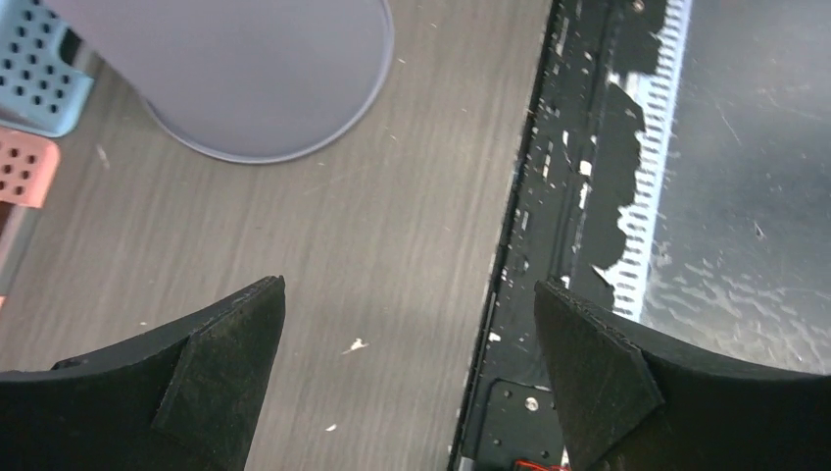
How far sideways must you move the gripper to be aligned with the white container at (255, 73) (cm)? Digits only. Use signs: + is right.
-10.4
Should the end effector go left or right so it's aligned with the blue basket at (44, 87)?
left
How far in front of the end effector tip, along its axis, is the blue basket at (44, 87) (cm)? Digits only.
25.4
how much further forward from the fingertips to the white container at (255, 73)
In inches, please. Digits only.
7.1
